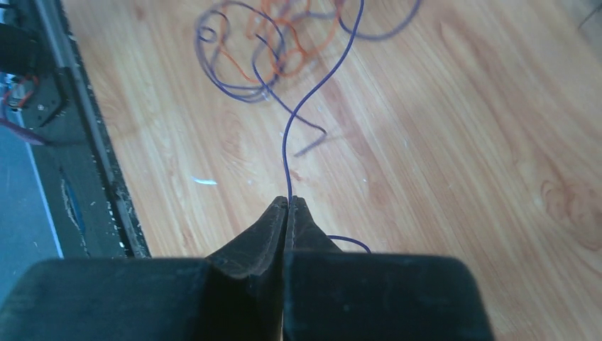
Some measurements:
Prompt: How far should the end effector advance along its axis to be level with the small white scrap located at (201,181) in cm? Tell me briefly.
Response: Around 10.5 cm forward.

Prompt: How much left-right adjustment before the fingers are lined up with the small white scrap located at (201,181) in cm? Tell me briefly.
Response: Probably 9.2 cm left.

